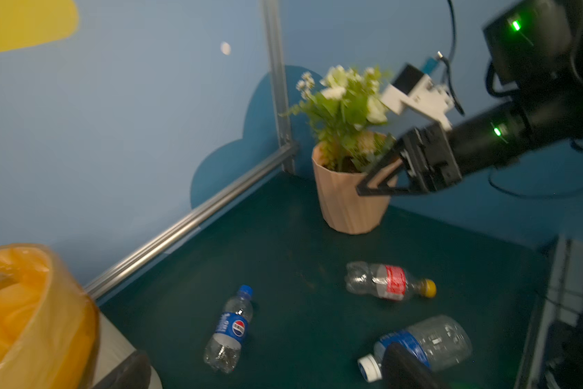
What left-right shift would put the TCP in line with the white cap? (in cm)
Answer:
17.0 cm right
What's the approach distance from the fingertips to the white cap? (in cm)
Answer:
16.6 cm
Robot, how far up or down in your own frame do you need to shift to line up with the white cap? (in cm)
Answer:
27.6 cm down
